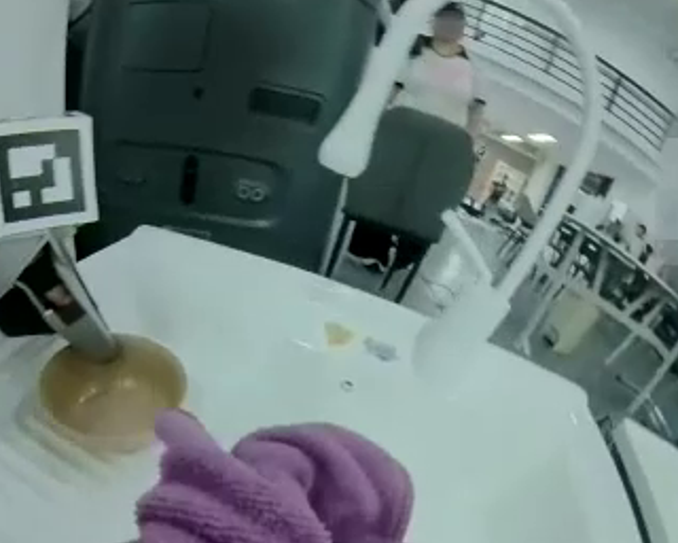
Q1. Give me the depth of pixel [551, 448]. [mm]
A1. It's 329 millimetres away.

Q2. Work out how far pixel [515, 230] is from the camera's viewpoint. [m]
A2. 3.572 metres from the camera.

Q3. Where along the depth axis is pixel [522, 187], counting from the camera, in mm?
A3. Somewhere near 4677 millimetres.

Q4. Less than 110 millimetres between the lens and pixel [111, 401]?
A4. no

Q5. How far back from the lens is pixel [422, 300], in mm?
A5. That's 1744 millimetres.

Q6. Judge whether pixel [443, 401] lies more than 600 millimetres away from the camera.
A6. no

